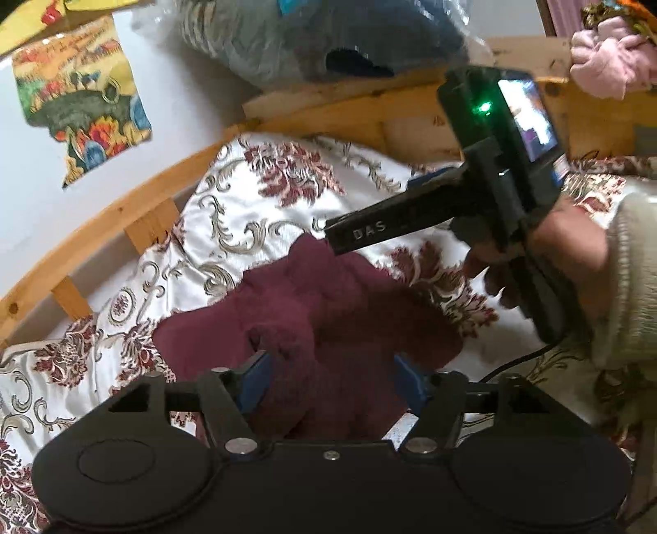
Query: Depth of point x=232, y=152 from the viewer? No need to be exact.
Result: 52 cm
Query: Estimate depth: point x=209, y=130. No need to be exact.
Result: 65 cm
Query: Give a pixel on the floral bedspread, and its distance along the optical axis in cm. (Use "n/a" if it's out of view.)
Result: x=263, y=205, 46 cm
